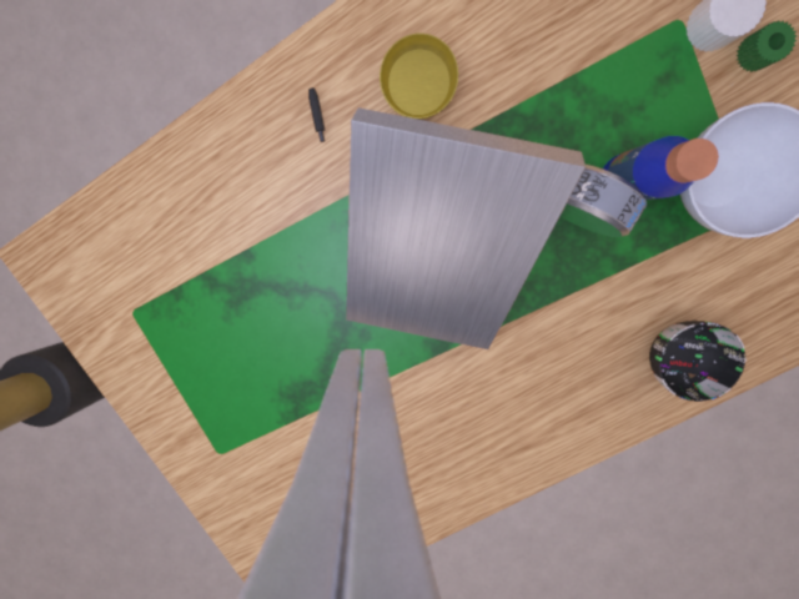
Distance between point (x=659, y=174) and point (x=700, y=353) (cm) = 22
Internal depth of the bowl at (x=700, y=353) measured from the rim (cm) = 4
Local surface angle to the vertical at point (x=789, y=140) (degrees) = 25
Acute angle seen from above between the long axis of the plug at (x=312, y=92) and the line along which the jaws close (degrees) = 80
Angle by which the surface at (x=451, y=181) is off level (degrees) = 39
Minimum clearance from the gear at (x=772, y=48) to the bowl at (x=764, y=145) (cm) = 5
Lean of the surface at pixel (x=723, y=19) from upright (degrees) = 90
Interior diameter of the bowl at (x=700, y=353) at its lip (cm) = 8
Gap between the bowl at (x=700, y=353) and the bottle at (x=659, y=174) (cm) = 13
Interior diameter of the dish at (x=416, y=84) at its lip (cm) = 7
